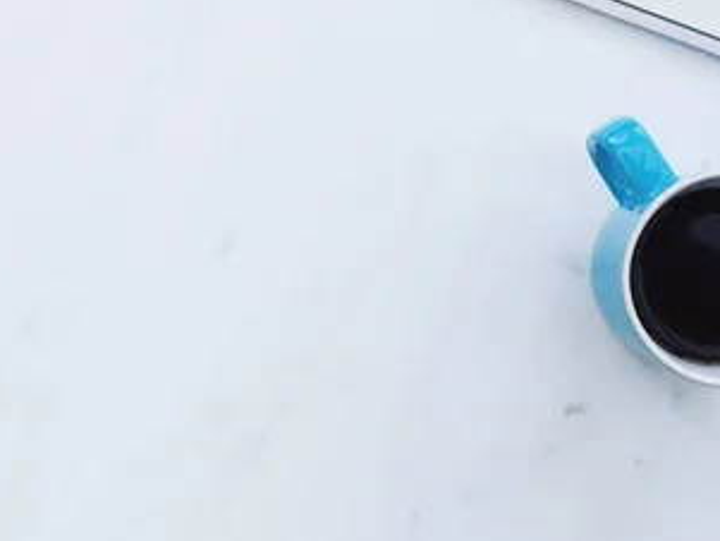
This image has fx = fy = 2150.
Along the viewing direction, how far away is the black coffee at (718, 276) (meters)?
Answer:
Approximately 0.581 m
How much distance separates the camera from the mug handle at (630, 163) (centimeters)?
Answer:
Approximately 57.5 cm
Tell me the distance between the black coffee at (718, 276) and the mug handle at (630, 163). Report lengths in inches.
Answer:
Approximately 1.6 in
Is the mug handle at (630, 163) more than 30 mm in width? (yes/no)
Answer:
No
